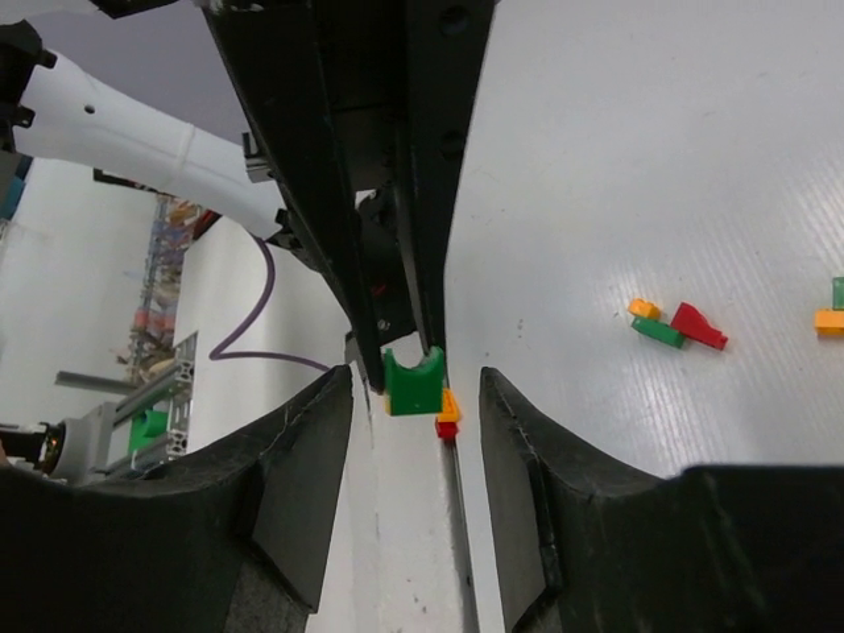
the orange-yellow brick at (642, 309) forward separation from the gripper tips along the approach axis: 15 centimetres
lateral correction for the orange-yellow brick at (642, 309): right
